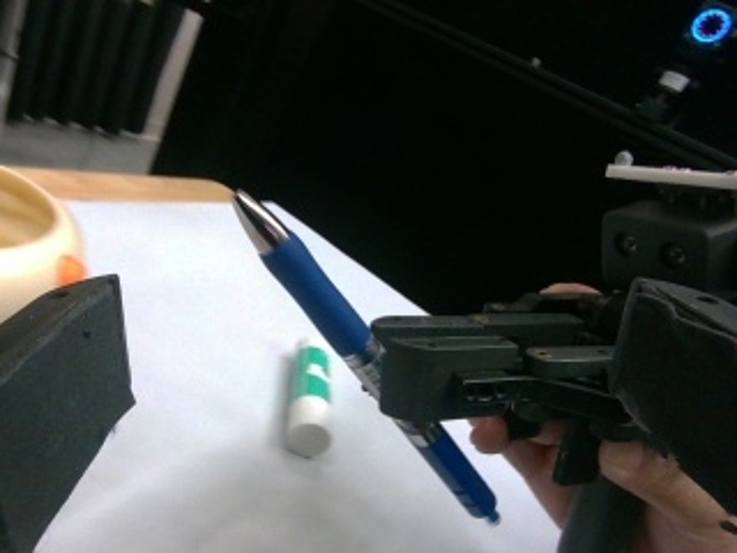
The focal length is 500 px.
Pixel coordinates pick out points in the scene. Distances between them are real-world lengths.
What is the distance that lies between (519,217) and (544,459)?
3.391 feet

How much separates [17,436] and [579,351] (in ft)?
0.507

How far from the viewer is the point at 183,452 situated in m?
0.248

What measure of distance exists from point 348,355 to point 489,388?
0.137 ft

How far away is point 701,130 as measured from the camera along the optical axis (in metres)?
1.029

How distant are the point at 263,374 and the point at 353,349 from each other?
0.211m

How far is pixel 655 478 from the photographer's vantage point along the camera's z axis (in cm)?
17.1

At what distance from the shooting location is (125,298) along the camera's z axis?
1.084 feet

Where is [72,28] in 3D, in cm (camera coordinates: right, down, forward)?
(-118.3, -99.2, 188.6)

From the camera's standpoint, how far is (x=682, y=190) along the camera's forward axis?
0.189 meters

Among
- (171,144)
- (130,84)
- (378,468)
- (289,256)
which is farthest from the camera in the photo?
(130,84)

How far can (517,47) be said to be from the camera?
1154 mm

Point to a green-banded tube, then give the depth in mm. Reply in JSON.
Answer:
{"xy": [309, 395], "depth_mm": 303}

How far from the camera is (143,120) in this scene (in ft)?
7.985

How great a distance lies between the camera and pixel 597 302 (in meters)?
0.206

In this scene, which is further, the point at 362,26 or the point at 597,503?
the point at 362,26

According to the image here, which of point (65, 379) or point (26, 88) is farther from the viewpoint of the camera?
point (26, 88)

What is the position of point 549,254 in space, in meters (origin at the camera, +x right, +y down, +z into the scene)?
(0.408, -0.050, 1.181)
